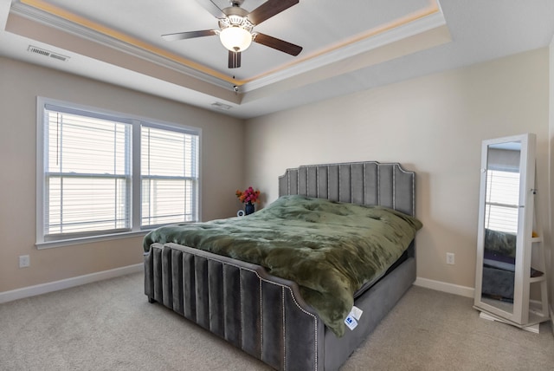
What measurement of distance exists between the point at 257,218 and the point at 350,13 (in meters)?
2.23

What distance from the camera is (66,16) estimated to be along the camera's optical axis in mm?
2393

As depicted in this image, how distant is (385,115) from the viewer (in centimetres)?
331

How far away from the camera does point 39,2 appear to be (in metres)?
2.23

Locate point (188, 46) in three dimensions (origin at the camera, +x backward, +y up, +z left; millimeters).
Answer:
(-2916, 1493, 953)

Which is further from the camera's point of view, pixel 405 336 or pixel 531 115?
pixel 531 115

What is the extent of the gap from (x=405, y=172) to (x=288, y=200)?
1481mm

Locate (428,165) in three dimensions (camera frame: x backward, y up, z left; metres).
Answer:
(-3.01, 0.23, -1.69)

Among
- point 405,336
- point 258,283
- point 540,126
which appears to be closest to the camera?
point 258,283

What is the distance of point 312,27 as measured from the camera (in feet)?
8.43

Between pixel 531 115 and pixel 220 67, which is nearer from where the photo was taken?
pixel 531 115

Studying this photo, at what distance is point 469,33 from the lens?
2203 mm

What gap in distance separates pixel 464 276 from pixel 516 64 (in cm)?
210

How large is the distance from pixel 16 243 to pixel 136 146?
1586 millimetres

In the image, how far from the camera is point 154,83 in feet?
10.7

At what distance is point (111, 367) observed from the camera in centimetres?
170

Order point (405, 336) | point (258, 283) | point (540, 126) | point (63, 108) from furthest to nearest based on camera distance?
1. point (63, 108)
2. point (540, 126)
3. point (405, 336)
4. point (258, 283)

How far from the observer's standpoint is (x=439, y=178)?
295cm

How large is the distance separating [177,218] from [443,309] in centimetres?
348

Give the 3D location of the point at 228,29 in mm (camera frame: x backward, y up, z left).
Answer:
(-2010, 1157, 362)

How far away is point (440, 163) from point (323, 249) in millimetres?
2002

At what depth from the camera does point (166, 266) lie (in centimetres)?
235

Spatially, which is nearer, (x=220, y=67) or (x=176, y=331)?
(x=176, y=331)
